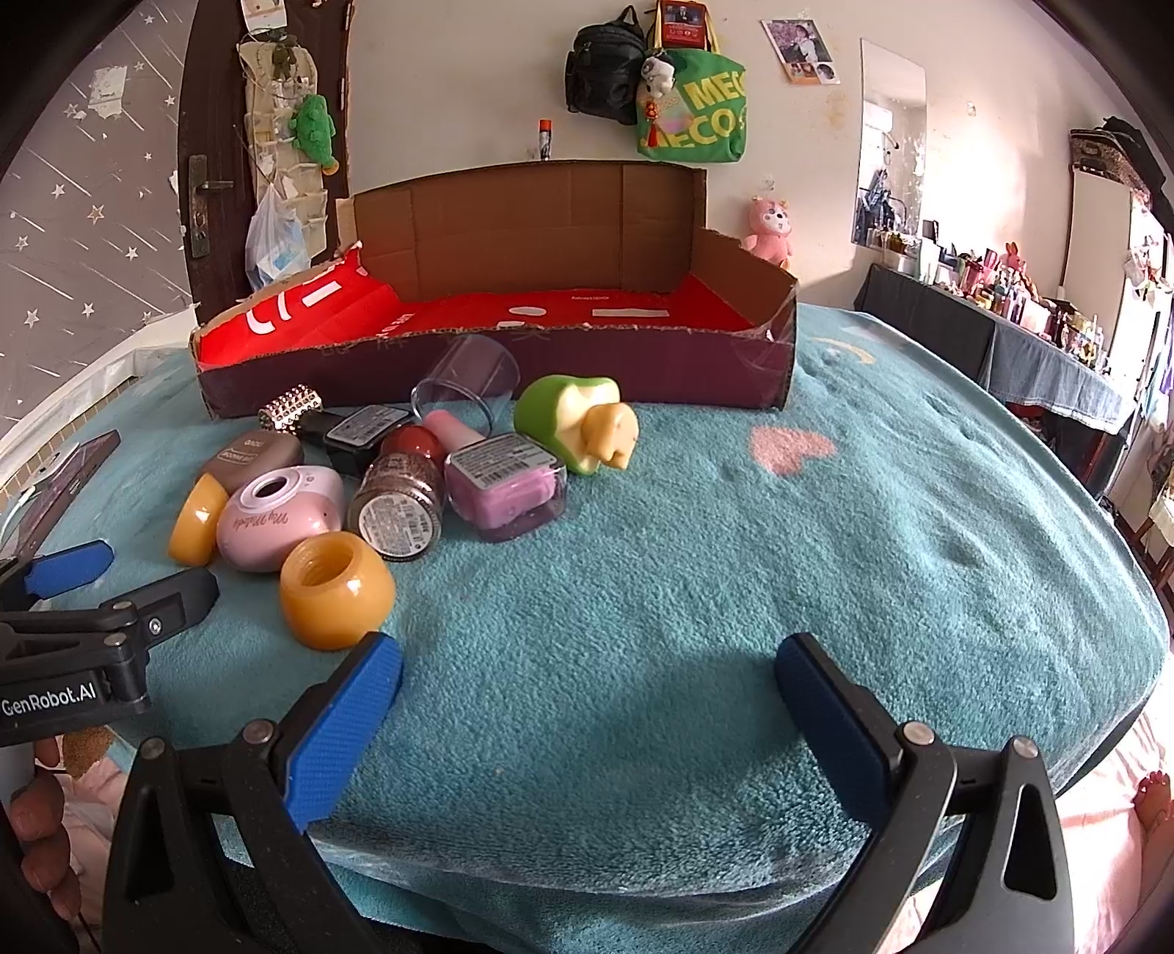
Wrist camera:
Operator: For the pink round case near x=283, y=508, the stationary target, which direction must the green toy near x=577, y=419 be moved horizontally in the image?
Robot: left
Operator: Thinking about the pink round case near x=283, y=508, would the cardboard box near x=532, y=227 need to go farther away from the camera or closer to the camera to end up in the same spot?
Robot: closer
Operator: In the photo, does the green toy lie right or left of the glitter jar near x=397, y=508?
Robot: right
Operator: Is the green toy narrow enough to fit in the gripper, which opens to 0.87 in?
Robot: No.
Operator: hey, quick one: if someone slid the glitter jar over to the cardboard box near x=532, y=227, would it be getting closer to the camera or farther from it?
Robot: farther
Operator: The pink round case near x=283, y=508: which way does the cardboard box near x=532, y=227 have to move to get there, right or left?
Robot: left
